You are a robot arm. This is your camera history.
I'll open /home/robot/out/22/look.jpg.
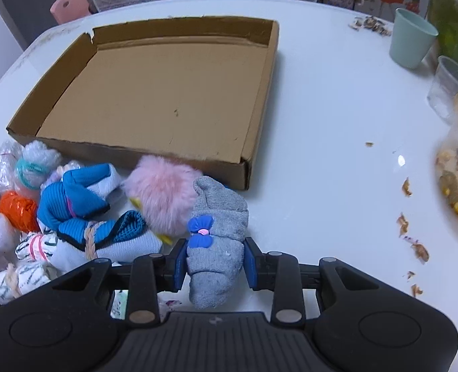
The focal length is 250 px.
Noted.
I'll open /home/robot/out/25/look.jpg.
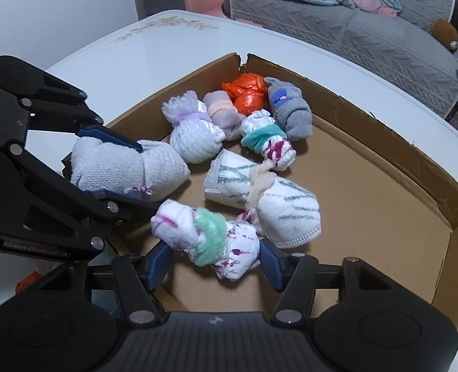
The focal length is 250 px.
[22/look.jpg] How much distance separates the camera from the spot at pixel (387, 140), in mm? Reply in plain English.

Approximately 230 mm.

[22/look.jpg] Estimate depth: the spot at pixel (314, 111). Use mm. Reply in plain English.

Close to 252 mm.

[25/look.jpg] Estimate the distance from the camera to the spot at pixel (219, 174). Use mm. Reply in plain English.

The depth is 175 mm.

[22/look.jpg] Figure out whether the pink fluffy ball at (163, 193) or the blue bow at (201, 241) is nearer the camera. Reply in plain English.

The closer one is the blue bow.

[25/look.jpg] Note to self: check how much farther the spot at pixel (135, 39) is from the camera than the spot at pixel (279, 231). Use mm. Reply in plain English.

238 mm behind.

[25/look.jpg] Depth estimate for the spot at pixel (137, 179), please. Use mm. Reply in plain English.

Its depth is about 157 mm.

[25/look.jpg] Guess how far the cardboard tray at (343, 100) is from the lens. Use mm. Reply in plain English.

I'd say 217 mm.

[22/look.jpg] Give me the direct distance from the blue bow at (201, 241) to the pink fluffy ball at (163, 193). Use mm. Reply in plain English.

About 56 mm, straight-line.

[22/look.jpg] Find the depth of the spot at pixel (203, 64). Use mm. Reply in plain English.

The camera is 294 mm from the spot at pixel (203, 64).

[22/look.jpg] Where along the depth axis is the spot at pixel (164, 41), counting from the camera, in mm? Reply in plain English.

Somewhere near 324 mm.

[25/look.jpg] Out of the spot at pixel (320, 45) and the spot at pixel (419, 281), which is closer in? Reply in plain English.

The spot at pixel (419, 281).

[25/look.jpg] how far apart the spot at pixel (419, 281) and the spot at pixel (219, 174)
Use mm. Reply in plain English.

approx 199 mm

